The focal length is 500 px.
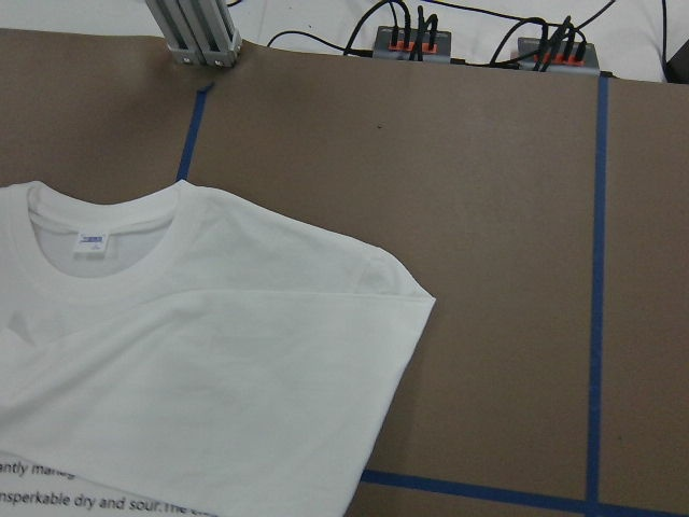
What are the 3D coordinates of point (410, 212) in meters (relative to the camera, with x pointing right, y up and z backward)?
(0.061, 0.042, -0.469)

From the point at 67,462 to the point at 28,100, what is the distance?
364mm

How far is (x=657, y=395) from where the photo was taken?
0.416m

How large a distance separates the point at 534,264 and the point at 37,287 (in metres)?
0.458

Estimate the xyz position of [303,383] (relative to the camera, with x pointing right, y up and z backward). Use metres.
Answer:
(-0.037, -0.109, -0.426)

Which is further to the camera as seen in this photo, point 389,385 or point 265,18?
point 265,18

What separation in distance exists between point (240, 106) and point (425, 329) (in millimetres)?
288

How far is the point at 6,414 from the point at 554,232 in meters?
0.511

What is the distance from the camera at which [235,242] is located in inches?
18.31

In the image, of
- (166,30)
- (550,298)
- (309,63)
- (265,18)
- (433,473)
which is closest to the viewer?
(433,473)

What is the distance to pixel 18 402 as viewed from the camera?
43.0 cm

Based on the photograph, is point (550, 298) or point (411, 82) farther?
point (411, 82)

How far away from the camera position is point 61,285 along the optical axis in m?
0.461

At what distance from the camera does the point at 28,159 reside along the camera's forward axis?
1.637ft

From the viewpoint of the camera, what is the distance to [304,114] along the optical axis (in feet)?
1.642

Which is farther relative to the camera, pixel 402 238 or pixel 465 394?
pixel 402 238

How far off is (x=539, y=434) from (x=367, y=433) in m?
0.144

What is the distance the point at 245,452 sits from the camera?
411 millimetres

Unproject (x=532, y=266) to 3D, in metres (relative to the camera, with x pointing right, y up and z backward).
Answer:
(0.169, -0.009, -0.451)

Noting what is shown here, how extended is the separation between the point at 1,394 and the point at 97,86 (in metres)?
0.313

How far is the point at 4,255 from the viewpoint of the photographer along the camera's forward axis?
0.470 m

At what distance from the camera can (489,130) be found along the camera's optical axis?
48.8 centimetres

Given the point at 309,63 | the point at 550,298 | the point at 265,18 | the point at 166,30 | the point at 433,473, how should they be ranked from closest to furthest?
the point at 433,473 → the point at 550,298 → the point at 166,30 → the point at 309,63 → the point at 265,18
